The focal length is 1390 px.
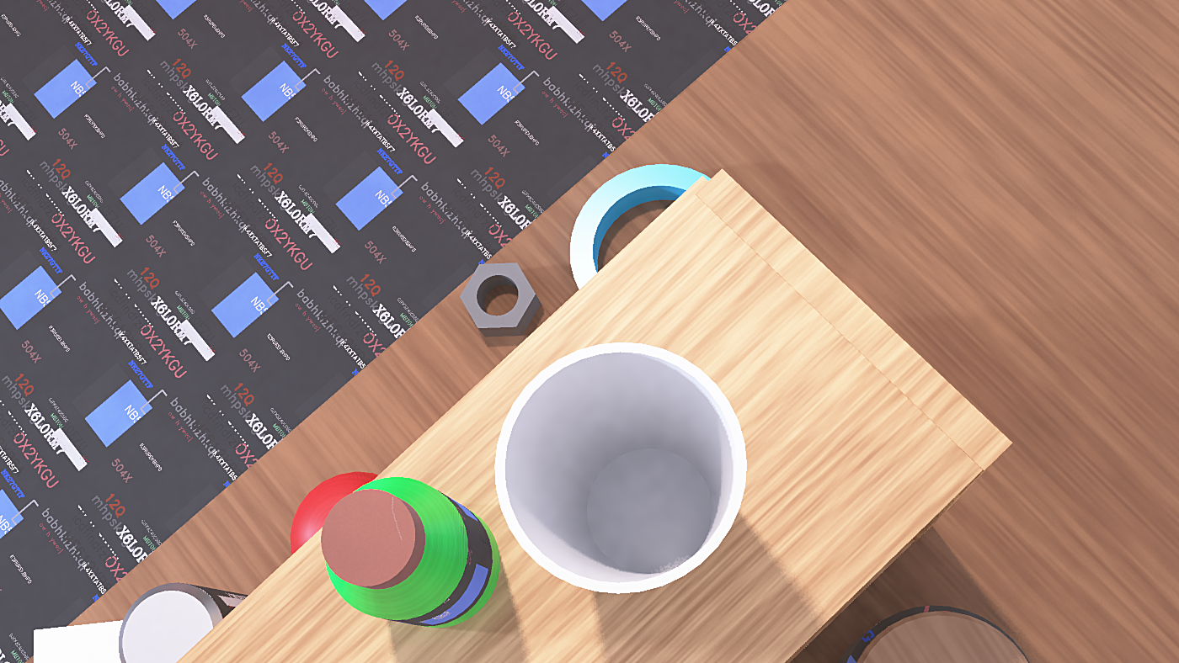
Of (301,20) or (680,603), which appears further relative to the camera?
(301,20)

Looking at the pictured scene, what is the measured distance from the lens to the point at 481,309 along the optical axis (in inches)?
31.36

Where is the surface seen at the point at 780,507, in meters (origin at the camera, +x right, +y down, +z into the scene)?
(0.070, 0.065, 0.510)

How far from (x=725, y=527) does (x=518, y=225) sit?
1462mm

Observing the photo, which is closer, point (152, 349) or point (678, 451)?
point (678, 451)

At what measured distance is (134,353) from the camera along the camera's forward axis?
1.87m

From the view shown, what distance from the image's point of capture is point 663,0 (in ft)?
6.23

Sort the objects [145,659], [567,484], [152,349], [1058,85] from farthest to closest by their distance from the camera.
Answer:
1. [152,349]
2. [1058,85]
3. [145,659]
4. [567,484]

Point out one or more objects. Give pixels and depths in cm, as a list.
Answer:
- nut (485, 285): 80.8 cm
- bottle (409, 554): 42.5 cm

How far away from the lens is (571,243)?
2.611 feet

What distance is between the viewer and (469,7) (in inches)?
76.17

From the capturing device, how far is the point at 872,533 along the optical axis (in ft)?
1.65

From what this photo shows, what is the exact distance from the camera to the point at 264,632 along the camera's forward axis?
0.52 meters

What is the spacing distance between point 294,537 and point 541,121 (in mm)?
1206

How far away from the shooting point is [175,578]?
0.80 m

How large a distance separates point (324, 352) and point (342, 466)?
1050mm

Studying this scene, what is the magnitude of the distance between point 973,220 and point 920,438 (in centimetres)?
31.8

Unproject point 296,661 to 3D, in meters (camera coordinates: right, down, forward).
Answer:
(-0.109, 0.123, 0.518)
